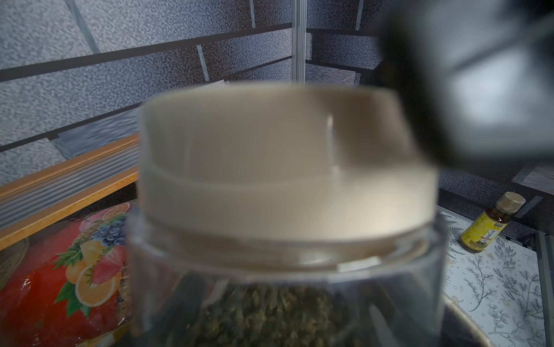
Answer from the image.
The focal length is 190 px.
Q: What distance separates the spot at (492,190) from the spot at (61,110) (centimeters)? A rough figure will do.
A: 93 centimeters.
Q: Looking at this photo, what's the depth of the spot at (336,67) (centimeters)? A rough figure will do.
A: 62 centimeters.
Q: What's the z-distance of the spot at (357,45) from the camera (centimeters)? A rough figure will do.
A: 55 centimeters.
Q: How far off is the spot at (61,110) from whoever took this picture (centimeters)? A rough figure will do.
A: 32 centimeters.
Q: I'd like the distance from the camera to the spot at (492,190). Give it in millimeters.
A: 500 millimeters.
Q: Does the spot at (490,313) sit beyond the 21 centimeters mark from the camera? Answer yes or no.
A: Yes.
